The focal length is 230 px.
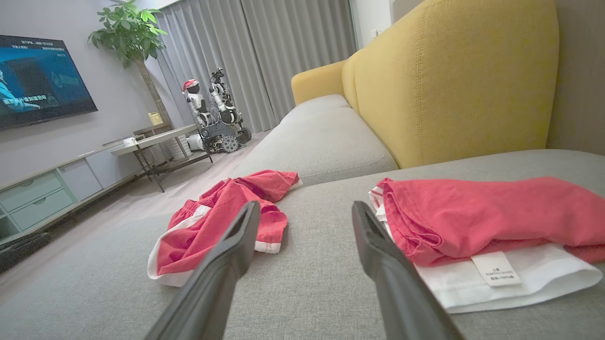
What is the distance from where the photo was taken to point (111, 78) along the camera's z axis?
2659 mm

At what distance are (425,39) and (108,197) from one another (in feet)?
9.956

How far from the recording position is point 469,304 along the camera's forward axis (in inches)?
7.18

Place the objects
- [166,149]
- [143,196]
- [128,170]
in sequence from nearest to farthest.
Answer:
[143,196]
[128,170]
[166,149]

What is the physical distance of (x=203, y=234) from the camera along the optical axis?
32.1 cm

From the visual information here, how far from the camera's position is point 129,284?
0.322 metres

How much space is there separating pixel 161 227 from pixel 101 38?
11.092 ft

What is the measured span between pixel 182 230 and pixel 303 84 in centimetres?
274.4

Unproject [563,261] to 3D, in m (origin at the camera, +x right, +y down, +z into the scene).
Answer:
(0.209, 0.057, 0.177)

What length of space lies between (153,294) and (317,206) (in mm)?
254

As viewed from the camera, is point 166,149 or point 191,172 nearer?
point 191,172

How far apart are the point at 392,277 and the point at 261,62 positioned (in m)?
3.936

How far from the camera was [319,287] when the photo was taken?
0.235 meters

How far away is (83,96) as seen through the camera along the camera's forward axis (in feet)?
7.442

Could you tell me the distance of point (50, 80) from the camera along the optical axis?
1.975 meters

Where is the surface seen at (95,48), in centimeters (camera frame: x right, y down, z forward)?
(-232.9, -158.2, 249.2)

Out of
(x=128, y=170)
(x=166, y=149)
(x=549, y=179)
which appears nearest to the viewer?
(x=549, y=179)

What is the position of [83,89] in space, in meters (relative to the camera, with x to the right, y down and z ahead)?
(-2.226, -1.025, 2.272)

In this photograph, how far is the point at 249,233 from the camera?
0.092m

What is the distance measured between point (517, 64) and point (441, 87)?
146 millimetres

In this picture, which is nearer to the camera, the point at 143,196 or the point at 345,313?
the point at 345,313

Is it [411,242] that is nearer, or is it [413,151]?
[411,242]

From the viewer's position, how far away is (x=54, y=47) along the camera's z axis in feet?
6.687
